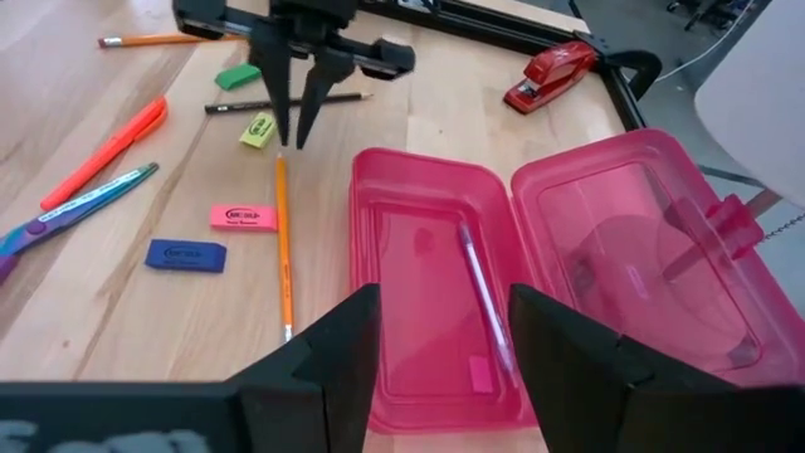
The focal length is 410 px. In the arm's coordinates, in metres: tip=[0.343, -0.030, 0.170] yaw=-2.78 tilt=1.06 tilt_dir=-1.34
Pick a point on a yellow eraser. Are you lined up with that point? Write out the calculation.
Yellow eraser: at (258, 128)
Going straight down, the gripper lands at: (355, 444)
Offset right in the picture ≈ -0.111 m
Offset up in the picture ≈ 0.254 m
Picture right, in the arm's axes = (cos(yaw), sin(yaw)) = (cos(-2.78), sin(-2.78)) = (-0.935, -0.354)
Picture up, in the arm's axes = (-sin(yaw), cos(yaw)) = (0.354, -0.935)
Move = offset right · picture right + offset up · picture up = -0.111 · (-0.935, -0.354) + 0.254 · (0.354, -0.935) = (0.194, -0.198) m
Goal = tip + move = (0.343, -0.030) + (0.194, -0.198) = (0.537, -0.228) m
Length of the move = √(0.194² + (-0.198)²) = 0.277 m
Lined up (within 0.02 m)? 0.277 ≥ 0.02, so no
